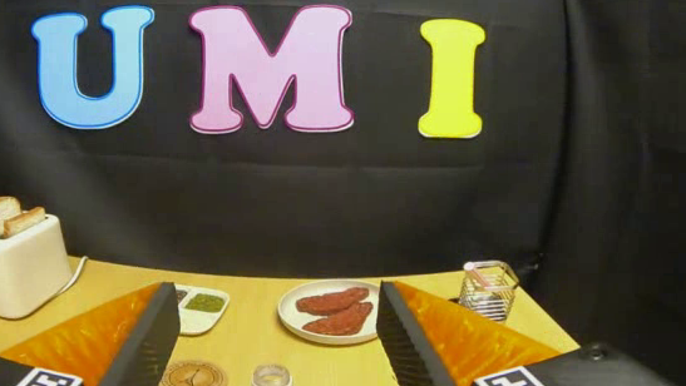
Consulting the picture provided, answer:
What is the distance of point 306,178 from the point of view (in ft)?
2.896

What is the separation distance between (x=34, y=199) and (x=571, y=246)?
134.6 cm

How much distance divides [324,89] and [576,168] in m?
0.665

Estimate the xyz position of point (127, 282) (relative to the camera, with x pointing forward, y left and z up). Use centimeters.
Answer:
(72.4, 41.4, -22.4)

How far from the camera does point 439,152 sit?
2.983 ft

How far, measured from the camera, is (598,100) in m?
0.835

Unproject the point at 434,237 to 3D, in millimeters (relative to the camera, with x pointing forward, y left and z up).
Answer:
(961, -218, -126)

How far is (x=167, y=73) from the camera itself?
78.4cm

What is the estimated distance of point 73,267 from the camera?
0.743 meters

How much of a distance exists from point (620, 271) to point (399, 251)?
0.546 m

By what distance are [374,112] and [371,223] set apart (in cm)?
28.5

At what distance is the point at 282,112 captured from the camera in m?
0.840

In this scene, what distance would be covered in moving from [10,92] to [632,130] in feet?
4.839

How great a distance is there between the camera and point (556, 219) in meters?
0.987

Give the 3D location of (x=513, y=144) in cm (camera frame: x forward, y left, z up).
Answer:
(93.3, -41.6, 11.7)

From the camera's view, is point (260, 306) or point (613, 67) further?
point (613, 67)

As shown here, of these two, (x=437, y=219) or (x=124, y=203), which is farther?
(x=437, y=219)

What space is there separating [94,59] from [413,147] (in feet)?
2.483

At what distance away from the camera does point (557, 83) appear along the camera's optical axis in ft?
3.005

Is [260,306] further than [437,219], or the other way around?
[437,219]

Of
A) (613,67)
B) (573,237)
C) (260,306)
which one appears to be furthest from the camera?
(573,237)

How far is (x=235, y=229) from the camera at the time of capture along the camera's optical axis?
89.2cm

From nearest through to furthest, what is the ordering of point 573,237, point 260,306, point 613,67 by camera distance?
point 260,306
point 613,67
point 573,237
